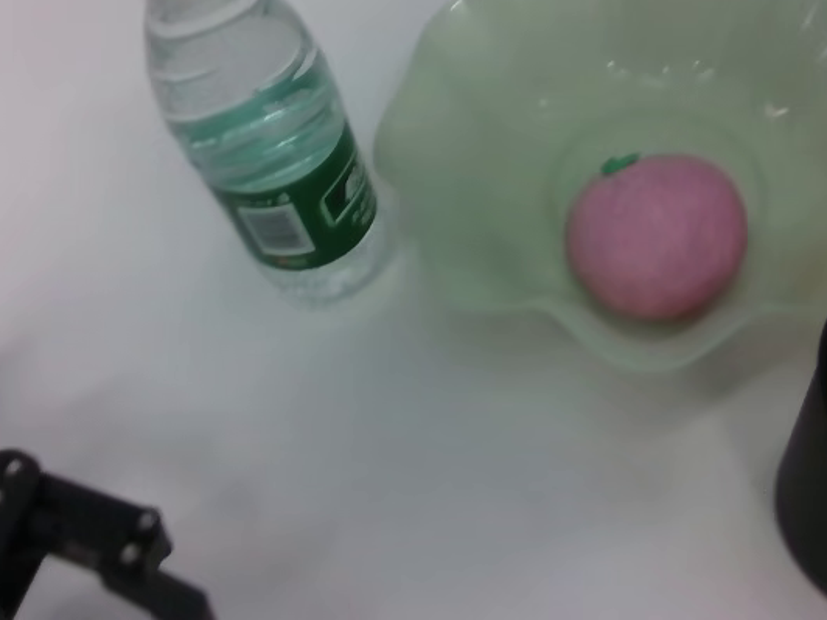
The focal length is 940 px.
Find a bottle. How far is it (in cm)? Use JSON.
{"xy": [243, 84], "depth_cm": 30.4}
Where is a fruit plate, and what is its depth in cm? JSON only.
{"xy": [737, 48], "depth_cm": 41.4}
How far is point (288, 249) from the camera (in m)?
0.362
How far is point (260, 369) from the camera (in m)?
0.385
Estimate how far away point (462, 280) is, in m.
0.342
